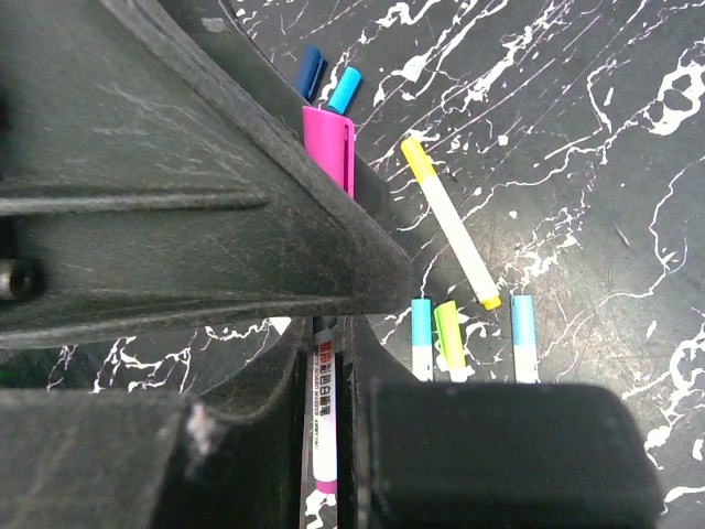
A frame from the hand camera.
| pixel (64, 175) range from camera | 0.08 metres. |
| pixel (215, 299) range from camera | 0.09 metres. |
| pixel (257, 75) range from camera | 0.14 metres. |
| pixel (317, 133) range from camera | 0.14 metres. |
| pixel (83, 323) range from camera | 0.08 metres. |
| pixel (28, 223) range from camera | 0.08 metres. |
